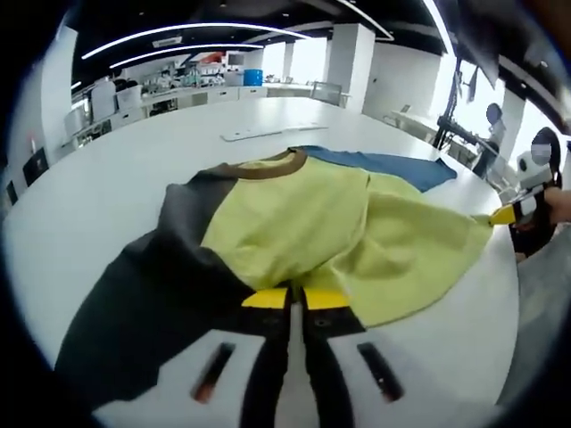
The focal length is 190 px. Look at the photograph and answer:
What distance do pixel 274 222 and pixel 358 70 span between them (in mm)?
4876

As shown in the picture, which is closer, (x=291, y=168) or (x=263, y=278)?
(x=263, y=278)

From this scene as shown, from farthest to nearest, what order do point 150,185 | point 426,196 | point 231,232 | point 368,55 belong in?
point 368,55 → point 426,196 → point 150,185 → point 231,232

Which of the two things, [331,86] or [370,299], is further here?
[331,86]

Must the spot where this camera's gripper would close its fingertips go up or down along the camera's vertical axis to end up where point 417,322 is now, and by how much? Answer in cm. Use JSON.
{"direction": "down", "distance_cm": 4.1}

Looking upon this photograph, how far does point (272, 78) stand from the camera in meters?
4.711

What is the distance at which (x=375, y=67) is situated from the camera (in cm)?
373.1

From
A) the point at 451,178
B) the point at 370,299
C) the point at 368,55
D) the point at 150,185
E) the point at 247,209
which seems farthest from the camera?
the point at 368,55

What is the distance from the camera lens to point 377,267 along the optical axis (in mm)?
140

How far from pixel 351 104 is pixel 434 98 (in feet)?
7.281

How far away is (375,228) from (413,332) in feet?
0.337

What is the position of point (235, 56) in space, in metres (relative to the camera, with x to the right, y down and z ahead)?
(-1.641, -4.344, 3.858)

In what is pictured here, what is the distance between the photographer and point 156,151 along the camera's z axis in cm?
30.0

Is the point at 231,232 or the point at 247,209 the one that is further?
the point at 247,209

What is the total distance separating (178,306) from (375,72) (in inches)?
229.31

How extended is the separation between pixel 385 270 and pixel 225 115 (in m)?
0.606

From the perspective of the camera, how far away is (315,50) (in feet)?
13.651

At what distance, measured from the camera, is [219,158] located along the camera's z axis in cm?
28.1

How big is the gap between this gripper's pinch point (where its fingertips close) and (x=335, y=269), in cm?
3.6

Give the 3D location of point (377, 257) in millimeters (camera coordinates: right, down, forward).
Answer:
(71, 41, 144)

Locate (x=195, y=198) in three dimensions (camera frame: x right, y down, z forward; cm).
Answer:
(-10.6, -1.2, 18.5)

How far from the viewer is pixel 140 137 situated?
375mm

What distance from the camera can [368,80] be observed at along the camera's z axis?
4.021 m

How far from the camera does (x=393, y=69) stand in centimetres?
340.7

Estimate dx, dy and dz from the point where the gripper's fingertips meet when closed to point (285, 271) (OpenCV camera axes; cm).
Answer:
(-0.3, -0.6, 0.6)

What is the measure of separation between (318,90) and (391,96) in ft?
8.879

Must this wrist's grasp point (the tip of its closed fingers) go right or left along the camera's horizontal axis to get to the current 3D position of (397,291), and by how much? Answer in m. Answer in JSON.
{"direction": "right", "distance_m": 0.088}
